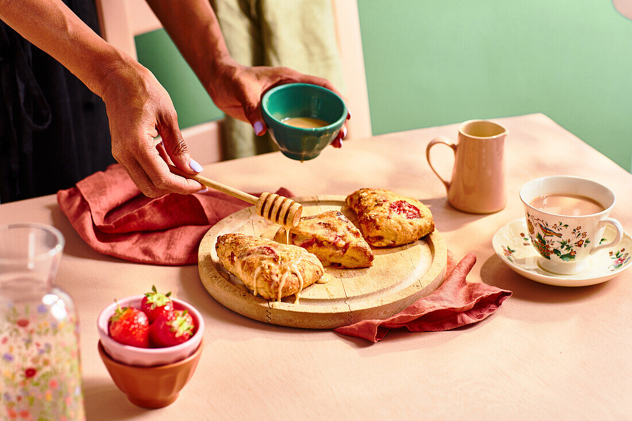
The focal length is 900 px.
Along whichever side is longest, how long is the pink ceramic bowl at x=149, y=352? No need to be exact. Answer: 82 millimetres.
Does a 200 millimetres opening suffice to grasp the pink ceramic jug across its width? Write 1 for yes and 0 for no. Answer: 1
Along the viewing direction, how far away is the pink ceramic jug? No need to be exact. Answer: 1056 millimetres.
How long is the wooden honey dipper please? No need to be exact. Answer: 148 millimetres.
